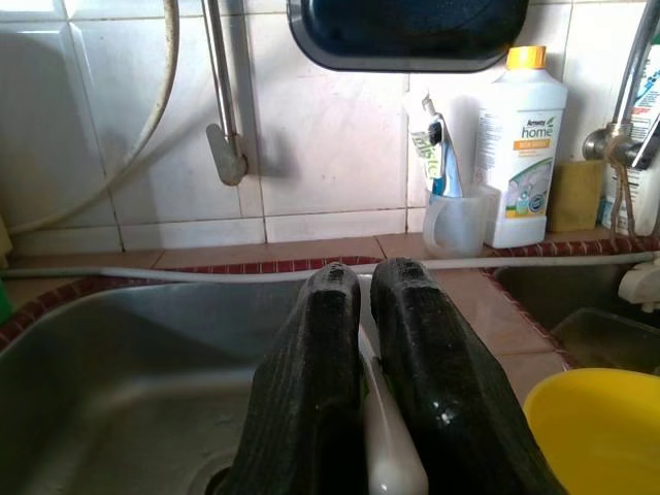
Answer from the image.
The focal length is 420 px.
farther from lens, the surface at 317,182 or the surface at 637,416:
The surface at 317,182.
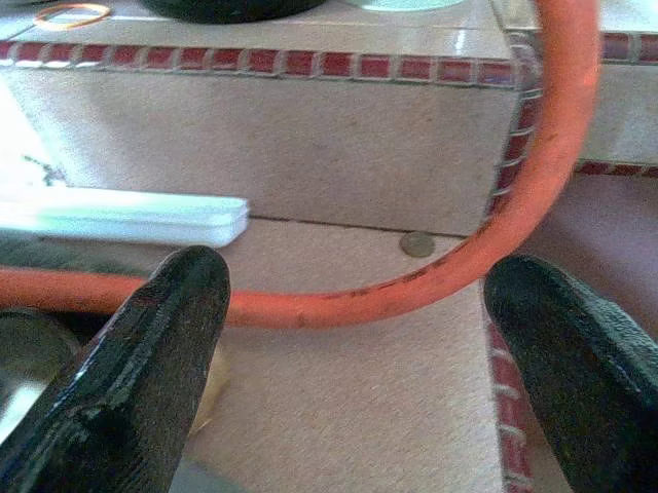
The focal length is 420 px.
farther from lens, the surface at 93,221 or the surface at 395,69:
The surface at 93,221.
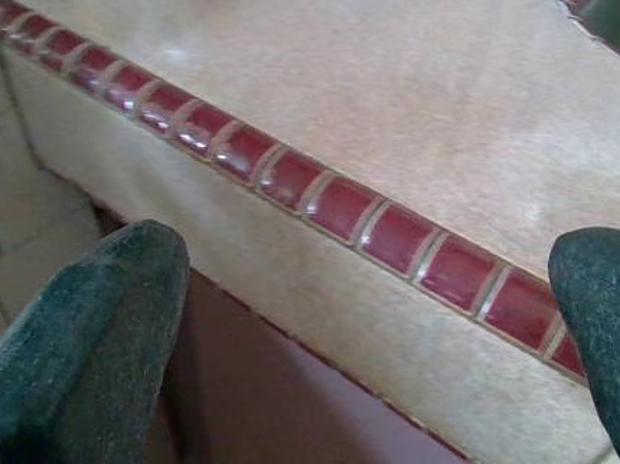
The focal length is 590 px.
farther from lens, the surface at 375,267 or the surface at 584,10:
The surface at 584,10.
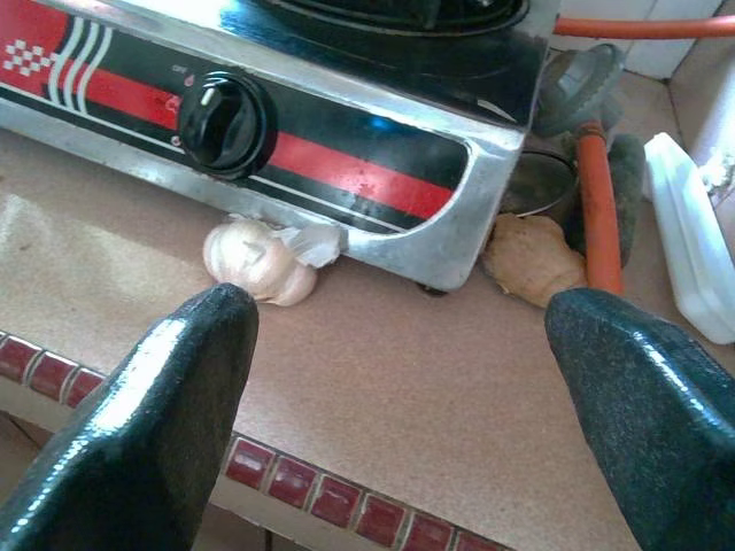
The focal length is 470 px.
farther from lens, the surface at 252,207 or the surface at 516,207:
The surface at 516,207.
